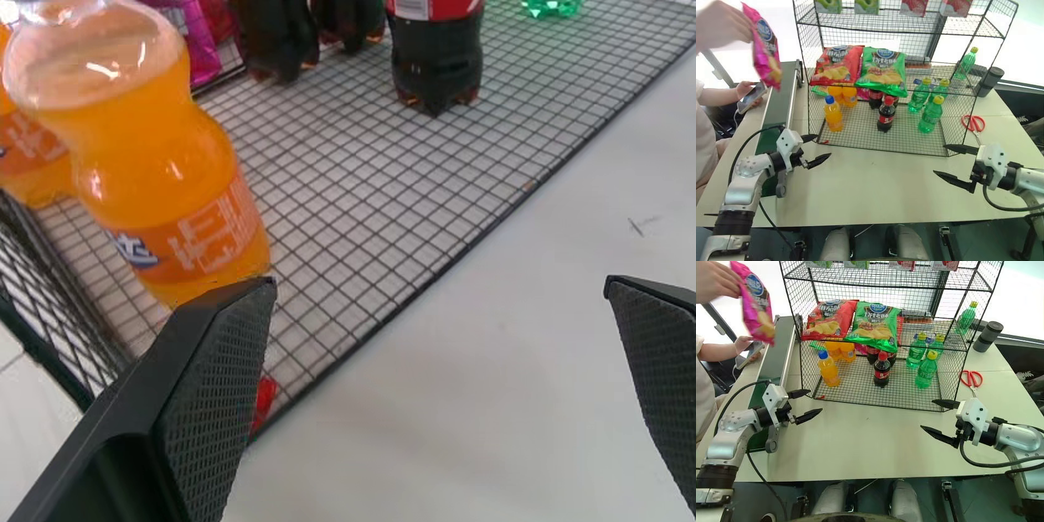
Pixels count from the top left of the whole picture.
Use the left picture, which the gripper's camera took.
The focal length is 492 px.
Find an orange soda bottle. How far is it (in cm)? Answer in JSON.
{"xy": [142, 157], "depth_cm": 17.0}
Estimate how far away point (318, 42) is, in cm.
36.8
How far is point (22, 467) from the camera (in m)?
0.190
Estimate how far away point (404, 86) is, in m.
0.316
